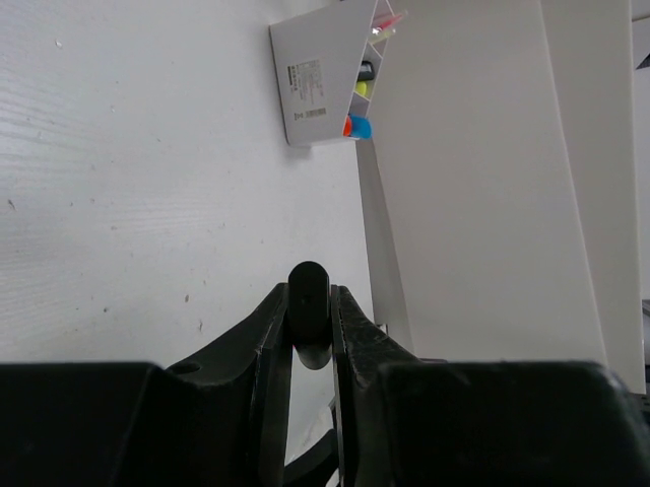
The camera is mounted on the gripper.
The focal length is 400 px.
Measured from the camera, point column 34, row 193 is 19.3 centimeters away.
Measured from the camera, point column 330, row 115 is 45.8 centimeters away.
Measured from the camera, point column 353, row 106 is 52.4 centimeters away.
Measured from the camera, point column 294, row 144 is 48.9 centimeters away.
